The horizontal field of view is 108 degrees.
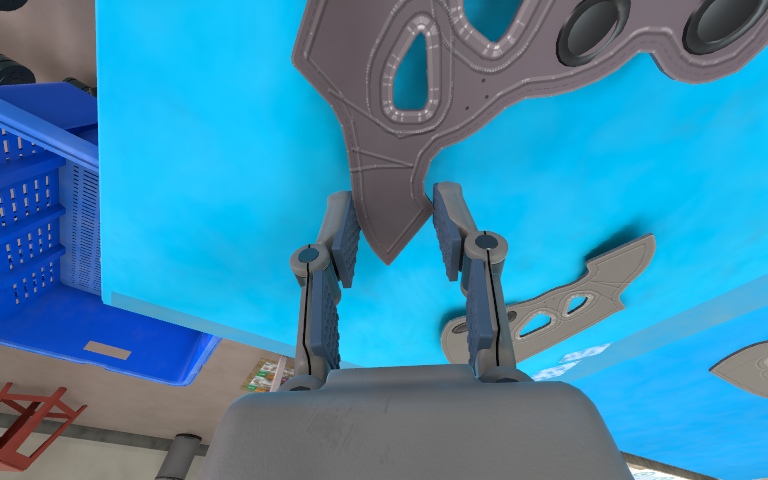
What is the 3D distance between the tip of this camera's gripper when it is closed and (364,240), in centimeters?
7.8

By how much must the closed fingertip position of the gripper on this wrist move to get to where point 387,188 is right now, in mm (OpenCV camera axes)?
(-4, -16, -2)

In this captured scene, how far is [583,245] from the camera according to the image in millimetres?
212

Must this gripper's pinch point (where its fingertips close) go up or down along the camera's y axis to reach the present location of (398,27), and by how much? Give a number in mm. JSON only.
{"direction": "up", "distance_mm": 65}

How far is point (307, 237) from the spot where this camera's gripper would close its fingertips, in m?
0.10

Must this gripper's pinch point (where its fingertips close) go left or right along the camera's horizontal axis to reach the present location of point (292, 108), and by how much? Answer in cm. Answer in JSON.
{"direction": "left", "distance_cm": 5.5}

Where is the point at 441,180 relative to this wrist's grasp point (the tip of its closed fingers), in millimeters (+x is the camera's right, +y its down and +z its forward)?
(31, -29, 42)

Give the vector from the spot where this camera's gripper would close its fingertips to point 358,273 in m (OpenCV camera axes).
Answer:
(-0.027, 0.036, 0.098)

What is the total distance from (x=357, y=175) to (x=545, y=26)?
0.09 meters

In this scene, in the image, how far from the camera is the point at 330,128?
158 millimetres

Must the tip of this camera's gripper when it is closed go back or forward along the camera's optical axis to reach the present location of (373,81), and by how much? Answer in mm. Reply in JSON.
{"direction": "back", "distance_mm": 29}

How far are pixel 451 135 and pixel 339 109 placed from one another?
0.05m

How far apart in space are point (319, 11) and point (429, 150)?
6.4cm

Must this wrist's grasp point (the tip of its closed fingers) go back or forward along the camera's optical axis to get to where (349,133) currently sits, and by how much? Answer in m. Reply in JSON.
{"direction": "back", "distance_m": 0.018}

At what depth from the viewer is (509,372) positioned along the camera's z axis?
0.215 feet

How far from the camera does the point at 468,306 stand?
0.10m

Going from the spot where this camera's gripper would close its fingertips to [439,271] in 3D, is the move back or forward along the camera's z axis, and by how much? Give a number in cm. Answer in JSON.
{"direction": "forward", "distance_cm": 9.6}

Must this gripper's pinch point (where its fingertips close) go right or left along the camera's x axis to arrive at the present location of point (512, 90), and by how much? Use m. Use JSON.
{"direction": "right", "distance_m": 0.044}

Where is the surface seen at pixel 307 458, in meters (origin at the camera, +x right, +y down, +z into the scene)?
(-0.013, 0.036, 0.046)

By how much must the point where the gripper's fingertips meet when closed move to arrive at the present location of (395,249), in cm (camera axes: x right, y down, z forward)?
(0.1, 1.4, 1.9)
